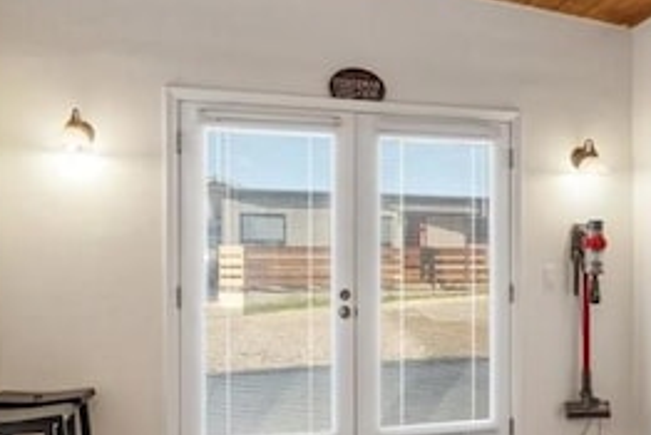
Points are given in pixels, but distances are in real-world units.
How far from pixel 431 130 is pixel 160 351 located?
6.10 feet

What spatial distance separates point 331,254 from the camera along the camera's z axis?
11.3ft

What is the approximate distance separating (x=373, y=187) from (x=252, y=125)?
0.72 metres

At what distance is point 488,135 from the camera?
363cm

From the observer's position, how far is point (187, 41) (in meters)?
3.42

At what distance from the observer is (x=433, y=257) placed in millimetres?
3530

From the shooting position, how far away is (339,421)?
3383 mm

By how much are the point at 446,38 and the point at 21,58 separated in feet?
7.09

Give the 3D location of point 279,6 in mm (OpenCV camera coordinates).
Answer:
(-207, -1093, 3506)

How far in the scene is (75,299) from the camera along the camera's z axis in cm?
325

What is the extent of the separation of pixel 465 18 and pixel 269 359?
86.4 inches

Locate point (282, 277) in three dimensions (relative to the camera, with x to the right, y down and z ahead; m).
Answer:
(-0.20, 0.33, 3.40)

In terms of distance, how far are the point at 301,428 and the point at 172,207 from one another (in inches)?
52.6

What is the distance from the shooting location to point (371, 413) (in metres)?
3.41

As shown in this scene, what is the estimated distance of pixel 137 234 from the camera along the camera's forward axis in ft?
10.9

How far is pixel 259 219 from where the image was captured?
3405 mm

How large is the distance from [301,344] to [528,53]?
212 cm

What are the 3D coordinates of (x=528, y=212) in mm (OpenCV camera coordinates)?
(1200, -20, 3595)
